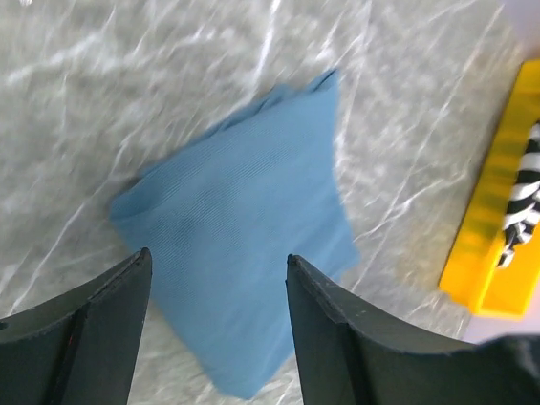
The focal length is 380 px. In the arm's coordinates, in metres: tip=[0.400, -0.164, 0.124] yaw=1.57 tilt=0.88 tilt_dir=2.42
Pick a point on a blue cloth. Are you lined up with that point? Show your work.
Blue cloth: at (246, 197)
Where the gripper would land if it went straight down: (123, 211)
Offset right in the picture ≈ 0.087 m
Offset up in the picture ≈ -0.001 m
Picture right, in the arm's axes = (cos(yaw), sin(yaw)) = (cos(1.57), sin(1.57)) = (0.001, 1.000)
Picture up, in the arm's axes = (-sin(yaw), cos(yaw)) = (-1.000, 0.001)
Move = offset right × picture right + offset up × picture up = 0.087 × (0.001, 1.000) + (-0.001) × (-1.000, 0.001) = (0.001, 0.087) m
Goal = tip + move = (0.400, -0.164) + (0.001, 0.087) = (0.401, -0.077) m
Length of the move = √(0.001² + 0.087²) = 0.087 m
Lined up (within 0.02 m)? 0.087 ≥ 0.02, so no
